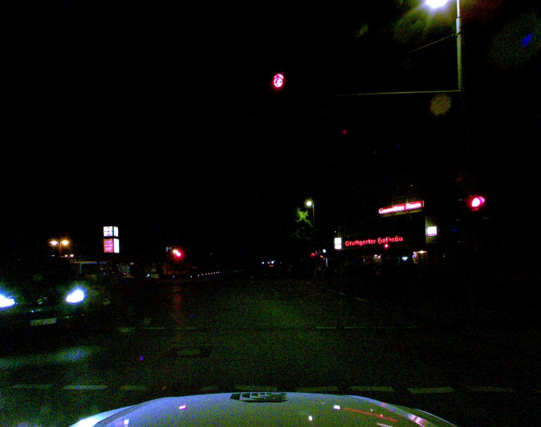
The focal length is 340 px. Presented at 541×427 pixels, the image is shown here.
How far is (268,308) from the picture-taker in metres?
11.6

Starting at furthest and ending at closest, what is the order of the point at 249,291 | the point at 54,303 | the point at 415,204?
the point at 415,204
the point at 249,291
the point at 54,303

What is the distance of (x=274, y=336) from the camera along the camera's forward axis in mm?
7008

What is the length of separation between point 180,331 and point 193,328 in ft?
1.36

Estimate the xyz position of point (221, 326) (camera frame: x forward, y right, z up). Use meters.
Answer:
(8.20, -1.21, -2.75)

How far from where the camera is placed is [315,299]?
14.4 meters

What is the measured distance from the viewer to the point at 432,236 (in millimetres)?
34135

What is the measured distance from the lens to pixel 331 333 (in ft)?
23.9

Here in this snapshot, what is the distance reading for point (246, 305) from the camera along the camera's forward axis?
12562mm

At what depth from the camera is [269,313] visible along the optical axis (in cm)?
1037

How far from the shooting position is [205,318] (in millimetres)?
9581

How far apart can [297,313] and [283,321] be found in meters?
1.62

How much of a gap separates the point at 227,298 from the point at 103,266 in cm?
4657

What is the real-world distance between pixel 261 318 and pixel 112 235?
24.2 meters

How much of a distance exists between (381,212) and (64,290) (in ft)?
111

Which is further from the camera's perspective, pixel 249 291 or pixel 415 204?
pixel 415 204

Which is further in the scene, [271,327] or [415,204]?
[415,204]

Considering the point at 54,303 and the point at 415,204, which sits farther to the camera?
the point at 415,204

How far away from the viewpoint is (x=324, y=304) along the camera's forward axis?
505 inches

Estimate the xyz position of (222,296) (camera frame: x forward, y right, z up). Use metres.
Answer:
(16.35, -2.35, -3.99)

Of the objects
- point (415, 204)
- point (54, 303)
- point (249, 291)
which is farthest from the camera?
point (415, 204)

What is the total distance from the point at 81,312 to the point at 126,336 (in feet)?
5.28

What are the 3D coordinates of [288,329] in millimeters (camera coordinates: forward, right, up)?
(7728, 429, -2631)
